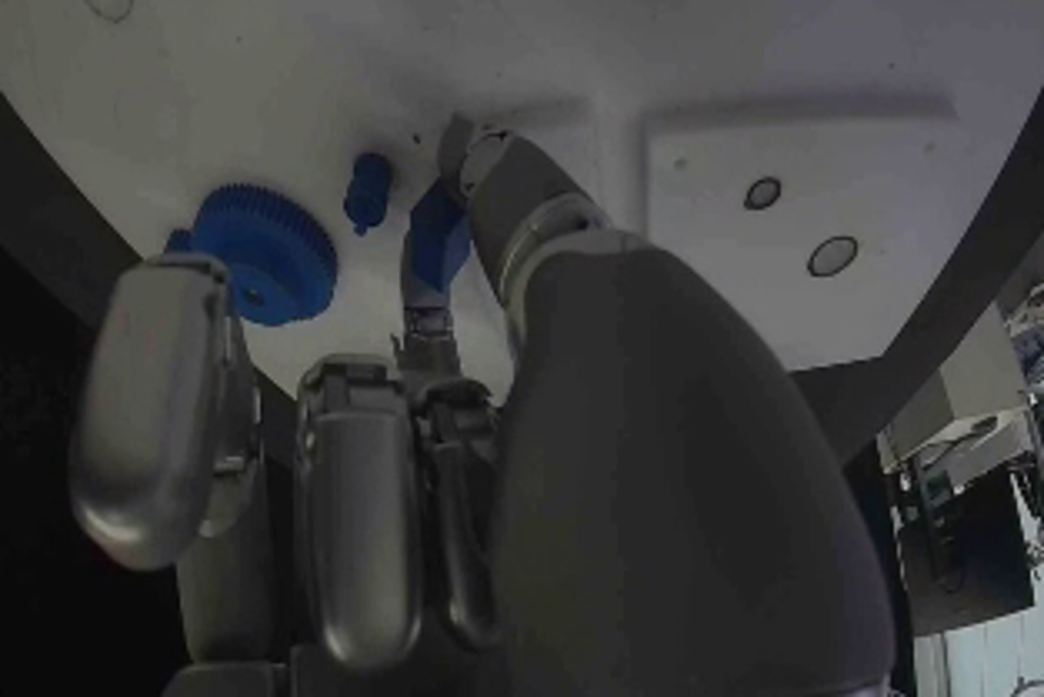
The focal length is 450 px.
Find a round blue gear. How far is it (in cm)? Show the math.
Position in the image: (278, 255)
Opposite edges: (221, 191), (315, 316)
Apparent size = sqrt((315 - 221)^2 + (316 - 191)^2) = 156 px
Physical size ≈ 5.6 cm
Distance from the camera = focal length * physical size / apparent size = 450 * 5.6 / 156 = 16.2 cm
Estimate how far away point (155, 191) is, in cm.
14.2
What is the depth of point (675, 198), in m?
0.140
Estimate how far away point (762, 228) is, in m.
0.147
